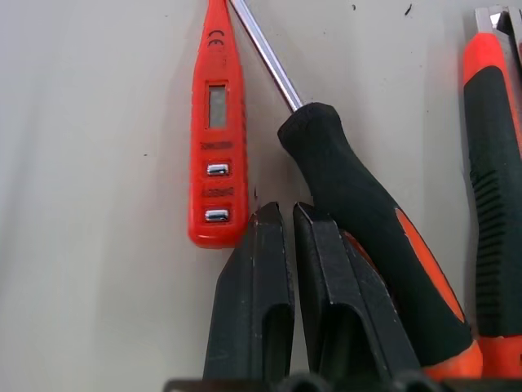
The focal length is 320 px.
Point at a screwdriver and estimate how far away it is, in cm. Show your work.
Position in the image: (345, 189)
Edge pixels: (322, 210), (372, 176)
Span in the image = sqrt((372 - 322)**2 + (210 - 176)**2) = 60 px
Actual span ~ 1.7 cm
Distance from the camera = focal length * actual span / span in the image = 320 * 1.7 / 60 = 9.1 cm
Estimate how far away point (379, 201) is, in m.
0.086
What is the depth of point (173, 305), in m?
0.093
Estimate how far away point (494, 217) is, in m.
0.093
